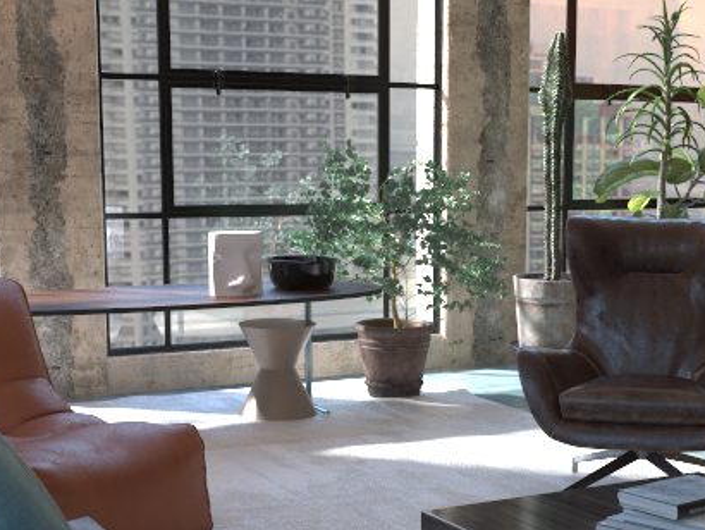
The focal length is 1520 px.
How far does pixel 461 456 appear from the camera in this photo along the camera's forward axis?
5780 millimetres

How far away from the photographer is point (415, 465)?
5.64 m

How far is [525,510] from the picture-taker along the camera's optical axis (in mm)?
3797

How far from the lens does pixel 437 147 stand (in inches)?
310

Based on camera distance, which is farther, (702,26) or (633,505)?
(702,26)

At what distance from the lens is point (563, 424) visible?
4.85m

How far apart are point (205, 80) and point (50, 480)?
3450 millimetres

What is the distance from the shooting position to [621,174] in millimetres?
7880

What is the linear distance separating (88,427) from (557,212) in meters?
3.57

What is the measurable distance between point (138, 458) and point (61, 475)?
12.3 inches

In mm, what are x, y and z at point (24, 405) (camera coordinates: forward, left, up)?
(4783, 985, -431)

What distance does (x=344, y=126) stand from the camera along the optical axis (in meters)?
7.66

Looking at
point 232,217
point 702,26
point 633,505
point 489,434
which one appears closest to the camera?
point 633,505

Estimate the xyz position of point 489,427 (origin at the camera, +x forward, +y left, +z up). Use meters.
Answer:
(6.34, -0.57, -0.68)

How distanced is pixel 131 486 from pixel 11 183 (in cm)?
279

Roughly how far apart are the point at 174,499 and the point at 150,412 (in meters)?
2.19

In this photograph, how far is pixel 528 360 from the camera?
193 inches

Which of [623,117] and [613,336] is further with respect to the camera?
[623,117]

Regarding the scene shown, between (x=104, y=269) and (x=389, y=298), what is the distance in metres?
1.28

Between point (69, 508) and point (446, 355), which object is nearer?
point (69, 508)

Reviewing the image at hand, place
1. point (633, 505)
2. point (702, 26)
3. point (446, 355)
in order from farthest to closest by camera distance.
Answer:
point (702, 26) > point (446, 355) > point (633, 505)

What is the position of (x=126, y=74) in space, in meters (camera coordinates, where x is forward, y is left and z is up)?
(7.15, 1.00, 0.84)

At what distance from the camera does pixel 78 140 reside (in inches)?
276
